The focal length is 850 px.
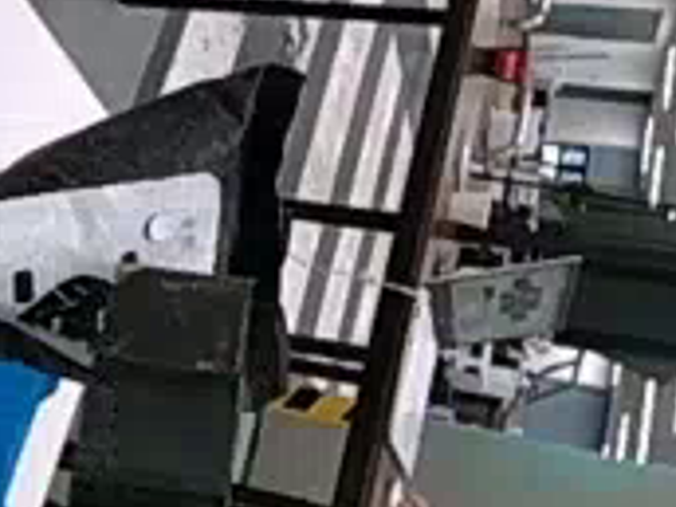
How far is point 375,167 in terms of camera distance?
17.964 feet

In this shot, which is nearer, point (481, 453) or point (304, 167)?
point (481, 453)

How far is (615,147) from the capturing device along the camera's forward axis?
8357 millimetres

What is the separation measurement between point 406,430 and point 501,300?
26.3cm

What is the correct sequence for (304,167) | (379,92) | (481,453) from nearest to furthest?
(481,453), (304,167), (379,92)

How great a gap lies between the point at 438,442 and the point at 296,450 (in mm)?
409

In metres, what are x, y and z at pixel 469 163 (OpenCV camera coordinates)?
(0.248, -0.173, 1.668)

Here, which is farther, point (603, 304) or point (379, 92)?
point (379, 92)

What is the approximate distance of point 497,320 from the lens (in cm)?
147.4

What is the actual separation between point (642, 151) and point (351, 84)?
15.251 feet

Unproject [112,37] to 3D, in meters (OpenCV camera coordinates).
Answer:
(-0.585, -0.558, 2.159)

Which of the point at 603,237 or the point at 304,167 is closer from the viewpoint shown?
the point at 603,237

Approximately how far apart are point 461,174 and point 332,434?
111.4 centimetres

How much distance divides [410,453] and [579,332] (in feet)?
1.664

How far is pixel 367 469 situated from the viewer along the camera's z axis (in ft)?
4.085

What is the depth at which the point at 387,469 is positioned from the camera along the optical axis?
1.324 metres

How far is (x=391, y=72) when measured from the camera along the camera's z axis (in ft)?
17.895

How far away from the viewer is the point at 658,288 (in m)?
1.760

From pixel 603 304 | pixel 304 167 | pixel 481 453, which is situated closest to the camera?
pixel 603 304

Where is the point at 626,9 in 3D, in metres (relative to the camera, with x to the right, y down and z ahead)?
(2.728, -2.325, 8.410)

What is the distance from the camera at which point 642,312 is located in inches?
69.61

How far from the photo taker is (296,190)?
12.968 ft

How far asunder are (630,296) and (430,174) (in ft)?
1.942
